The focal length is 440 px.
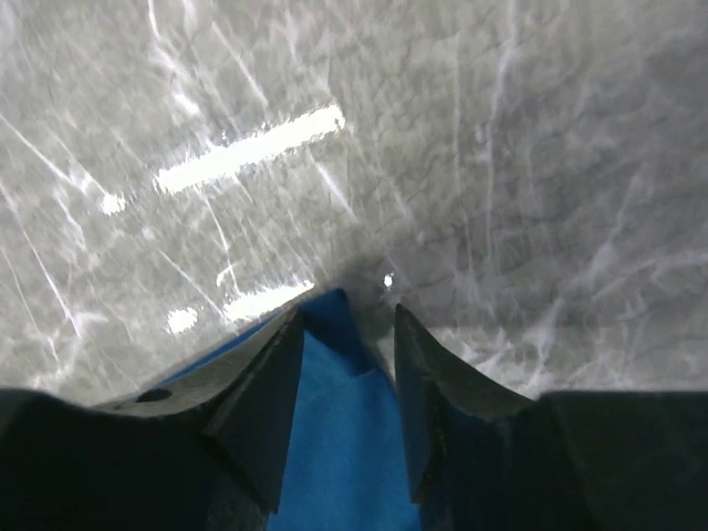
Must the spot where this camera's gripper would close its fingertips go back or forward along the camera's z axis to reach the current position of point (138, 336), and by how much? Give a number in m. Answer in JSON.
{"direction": "forward", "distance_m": 0.041}

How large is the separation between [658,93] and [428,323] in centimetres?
9.1

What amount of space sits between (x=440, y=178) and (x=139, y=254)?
0.393 feet

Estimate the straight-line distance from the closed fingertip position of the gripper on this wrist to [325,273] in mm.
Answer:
17

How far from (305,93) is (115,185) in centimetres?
8.3

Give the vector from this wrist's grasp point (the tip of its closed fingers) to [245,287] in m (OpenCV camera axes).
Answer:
(-0.039, -0.010, 0.014)

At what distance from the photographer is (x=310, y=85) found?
0.12 meters

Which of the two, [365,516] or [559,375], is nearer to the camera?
[559,375]

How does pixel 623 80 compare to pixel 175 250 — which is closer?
pixel 623 80

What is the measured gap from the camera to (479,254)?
0.14m

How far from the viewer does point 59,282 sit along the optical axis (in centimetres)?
18.8

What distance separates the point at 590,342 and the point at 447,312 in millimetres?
46

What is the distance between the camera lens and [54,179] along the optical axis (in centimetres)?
16.4

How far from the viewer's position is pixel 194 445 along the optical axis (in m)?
0.06

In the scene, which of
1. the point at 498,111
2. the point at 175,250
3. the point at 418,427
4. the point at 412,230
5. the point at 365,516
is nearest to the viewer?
the point at 418,427

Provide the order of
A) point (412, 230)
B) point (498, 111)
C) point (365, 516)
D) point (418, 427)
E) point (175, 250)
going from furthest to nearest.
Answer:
point (365, 516), point (175, 250), point (412, 230), point (498, 111), point (418, 427)

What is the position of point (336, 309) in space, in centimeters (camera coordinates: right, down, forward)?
(-0.9, 1.6, 15.5)

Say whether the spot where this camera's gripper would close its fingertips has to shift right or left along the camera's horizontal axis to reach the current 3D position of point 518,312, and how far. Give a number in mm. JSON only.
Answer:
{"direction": "right", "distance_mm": 56}

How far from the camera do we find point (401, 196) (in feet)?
0.44

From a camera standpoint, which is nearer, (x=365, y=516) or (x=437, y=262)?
(x=437, y=262)

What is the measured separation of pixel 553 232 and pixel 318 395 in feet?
0.35

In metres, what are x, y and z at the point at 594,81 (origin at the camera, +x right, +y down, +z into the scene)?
(0.058, -0.045, 0.107)

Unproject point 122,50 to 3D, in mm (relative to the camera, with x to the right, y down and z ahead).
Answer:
(-75, -67, 135)

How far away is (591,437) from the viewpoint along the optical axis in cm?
3.1

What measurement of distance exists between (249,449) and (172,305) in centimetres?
10.9

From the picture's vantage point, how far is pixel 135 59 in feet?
0.44

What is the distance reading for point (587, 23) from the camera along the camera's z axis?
10.2cm
